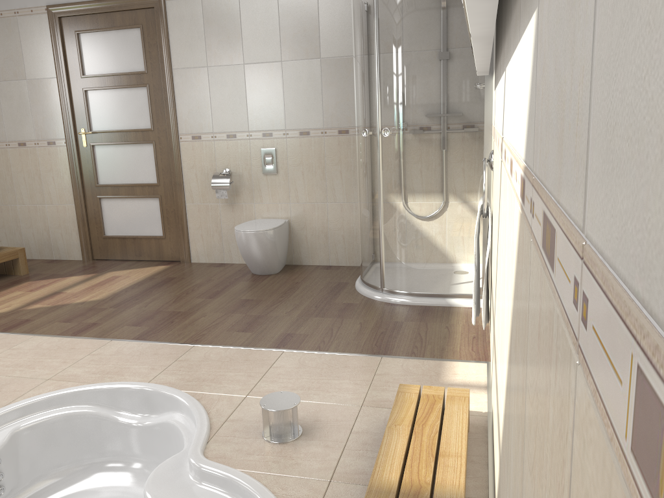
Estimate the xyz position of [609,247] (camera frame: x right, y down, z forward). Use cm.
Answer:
(11, 0, 22)

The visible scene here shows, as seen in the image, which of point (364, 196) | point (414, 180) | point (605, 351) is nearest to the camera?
point (605, 351)

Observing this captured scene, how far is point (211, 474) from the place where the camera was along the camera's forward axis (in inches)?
74.9

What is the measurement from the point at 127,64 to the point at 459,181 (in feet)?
9.67

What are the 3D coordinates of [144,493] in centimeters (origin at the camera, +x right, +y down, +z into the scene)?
(-63, 82, 192)

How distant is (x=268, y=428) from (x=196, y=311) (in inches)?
63.8

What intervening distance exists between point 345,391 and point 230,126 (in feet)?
8.96

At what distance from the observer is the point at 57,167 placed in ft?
16.4

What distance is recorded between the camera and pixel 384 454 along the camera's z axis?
174 centimetres

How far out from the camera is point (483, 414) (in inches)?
87.1

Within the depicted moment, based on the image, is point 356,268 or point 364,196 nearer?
point 364,196

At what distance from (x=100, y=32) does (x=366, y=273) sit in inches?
117

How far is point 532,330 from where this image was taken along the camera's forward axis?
0.55 meters

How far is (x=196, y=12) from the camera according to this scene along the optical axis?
4.37 m

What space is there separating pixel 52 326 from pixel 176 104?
79.9 inches

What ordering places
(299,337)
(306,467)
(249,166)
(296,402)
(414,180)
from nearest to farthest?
1. (306,467)
2. (296,402)
3. (299,337)
4. (414,180)
5. (249,166)

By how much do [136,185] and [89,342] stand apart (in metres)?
2.02

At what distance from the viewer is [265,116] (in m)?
4.43

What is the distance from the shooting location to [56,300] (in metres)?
3.95

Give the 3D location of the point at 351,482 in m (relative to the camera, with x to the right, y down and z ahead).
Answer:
(0.06, 0.74, 1.83)

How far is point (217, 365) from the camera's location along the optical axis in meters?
2.77

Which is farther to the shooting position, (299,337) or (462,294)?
(462,294)

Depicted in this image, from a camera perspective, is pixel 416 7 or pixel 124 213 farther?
pixel 124 213
